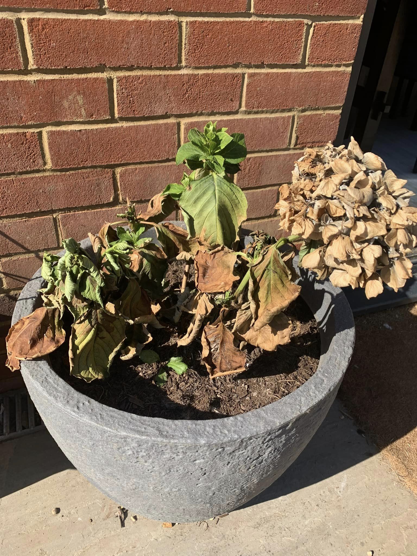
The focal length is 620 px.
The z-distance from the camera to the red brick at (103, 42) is 922 mm.
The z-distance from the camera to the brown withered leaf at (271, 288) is 812 mm.
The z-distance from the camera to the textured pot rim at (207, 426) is 769 mm.
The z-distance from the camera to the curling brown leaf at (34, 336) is 815 mm.
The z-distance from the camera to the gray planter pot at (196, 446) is 756 mm.
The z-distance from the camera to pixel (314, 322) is 1021 mm.
